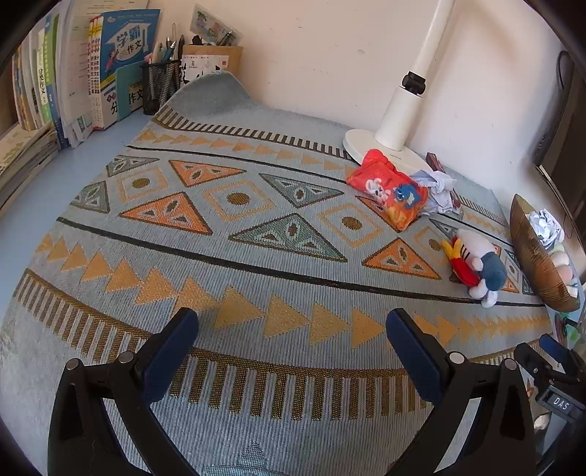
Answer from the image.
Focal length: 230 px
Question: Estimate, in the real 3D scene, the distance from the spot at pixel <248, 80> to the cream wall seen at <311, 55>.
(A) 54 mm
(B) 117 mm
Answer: B

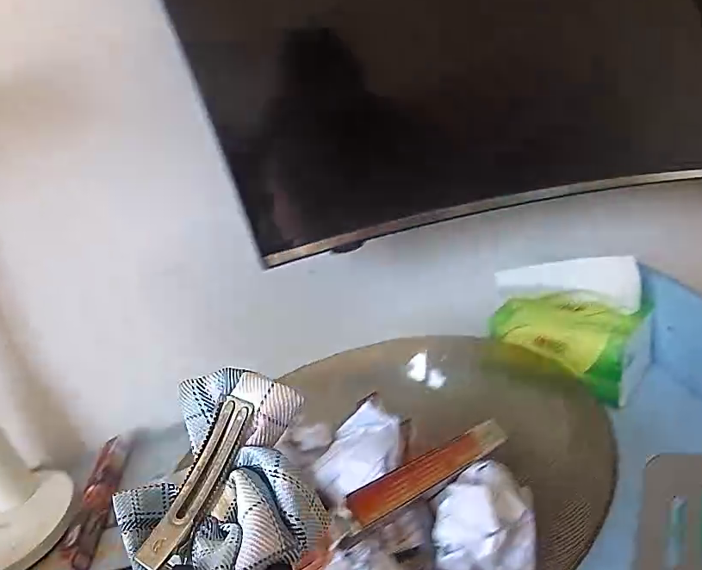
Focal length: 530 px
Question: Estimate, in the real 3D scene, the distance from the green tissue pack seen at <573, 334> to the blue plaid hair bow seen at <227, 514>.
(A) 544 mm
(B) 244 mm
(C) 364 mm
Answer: C

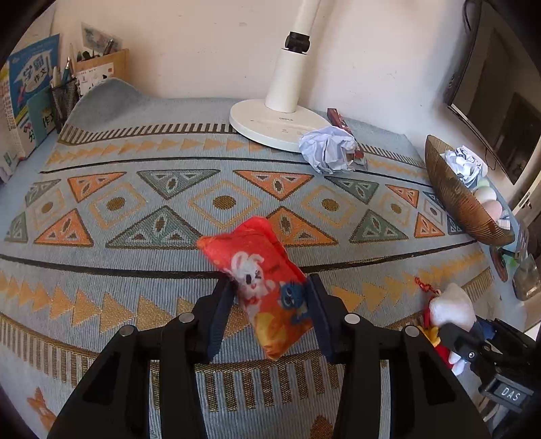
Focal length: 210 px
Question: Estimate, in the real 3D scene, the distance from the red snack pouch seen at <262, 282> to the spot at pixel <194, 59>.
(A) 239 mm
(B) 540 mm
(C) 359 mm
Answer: C

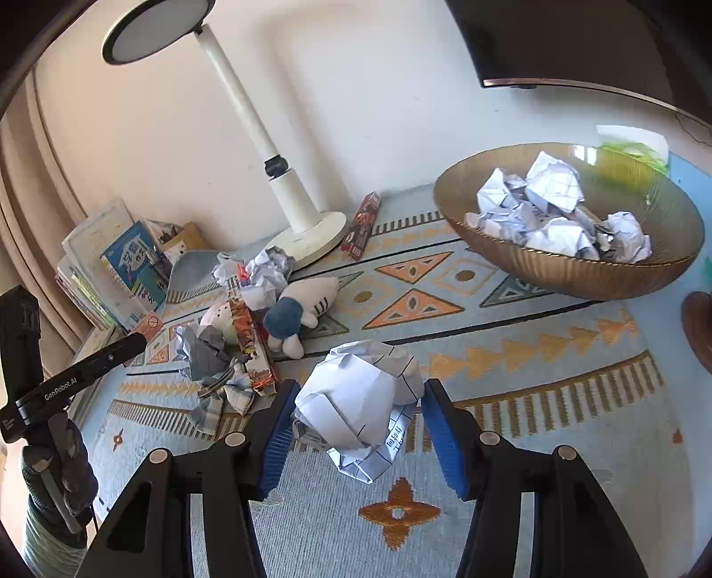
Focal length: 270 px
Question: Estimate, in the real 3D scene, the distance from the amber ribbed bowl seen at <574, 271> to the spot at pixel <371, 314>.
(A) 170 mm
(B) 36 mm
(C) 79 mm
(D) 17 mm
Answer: A

